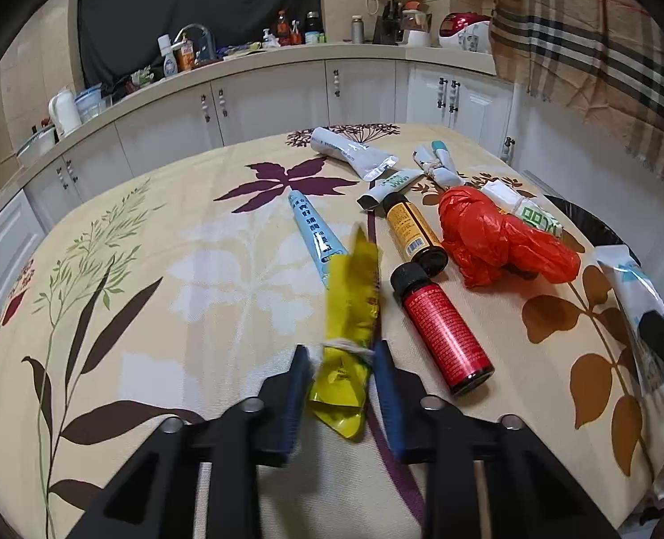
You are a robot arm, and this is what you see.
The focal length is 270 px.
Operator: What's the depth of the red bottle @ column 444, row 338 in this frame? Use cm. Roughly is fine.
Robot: It's roughly 11 centimeters from the lens.
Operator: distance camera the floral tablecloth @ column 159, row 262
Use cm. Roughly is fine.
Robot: Around 19 centimeters.
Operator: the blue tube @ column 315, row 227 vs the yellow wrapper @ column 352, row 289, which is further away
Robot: Farther: the blue tube
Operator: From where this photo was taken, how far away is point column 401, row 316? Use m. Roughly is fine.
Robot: Depth: 0.14 meters.
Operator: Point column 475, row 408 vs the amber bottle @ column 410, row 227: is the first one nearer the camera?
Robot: Yes.
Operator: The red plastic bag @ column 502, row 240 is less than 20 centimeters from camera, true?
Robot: Yes.
